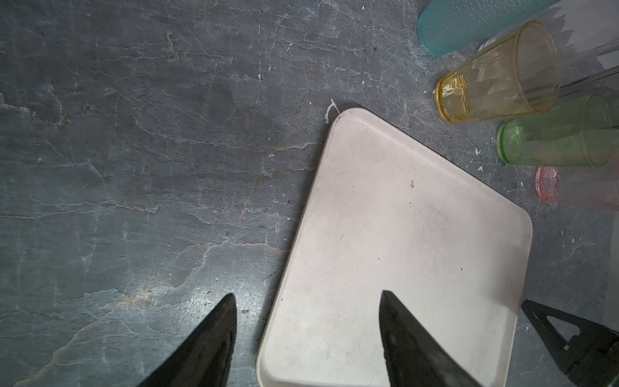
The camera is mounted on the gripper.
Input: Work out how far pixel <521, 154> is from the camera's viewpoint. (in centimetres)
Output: 30.9
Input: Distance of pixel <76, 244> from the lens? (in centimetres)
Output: 15.4
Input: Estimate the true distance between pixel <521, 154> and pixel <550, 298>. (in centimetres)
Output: 28.1
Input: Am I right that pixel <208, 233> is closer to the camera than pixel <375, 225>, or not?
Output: yes
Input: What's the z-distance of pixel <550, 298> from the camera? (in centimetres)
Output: 39.2
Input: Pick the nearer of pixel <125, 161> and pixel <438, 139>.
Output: pixel <125, 161>
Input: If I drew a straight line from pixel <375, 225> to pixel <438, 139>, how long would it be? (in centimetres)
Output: 14.5
